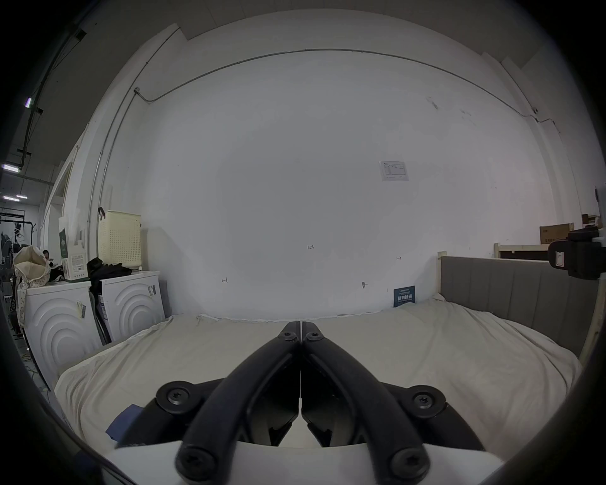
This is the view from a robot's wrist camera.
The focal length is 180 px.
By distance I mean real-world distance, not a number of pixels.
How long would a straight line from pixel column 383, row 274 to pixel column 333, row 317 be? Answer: 443 mm
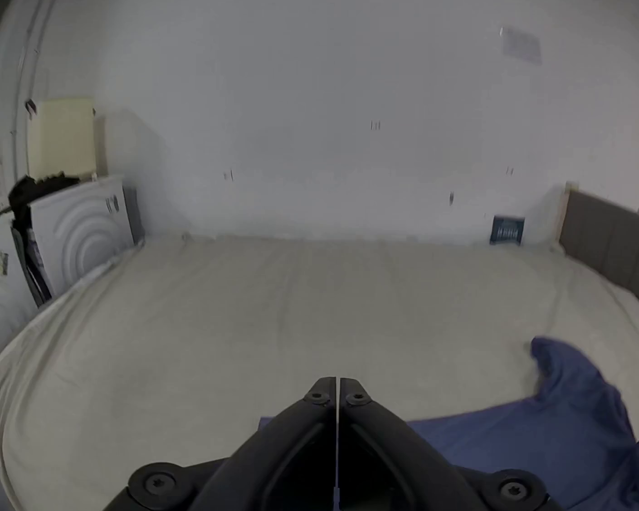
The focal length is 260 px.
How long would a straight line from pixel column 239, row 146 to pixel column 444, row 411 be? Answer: 1155 mm
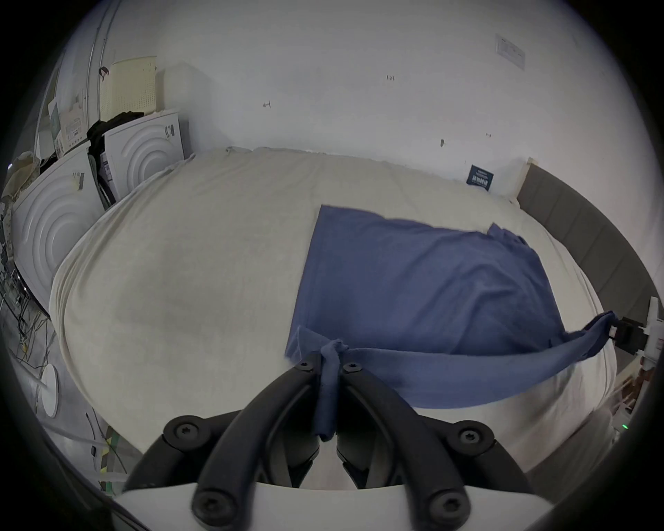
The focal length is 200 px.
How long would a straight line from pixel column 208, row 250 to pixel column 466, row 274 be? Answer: 476 mm
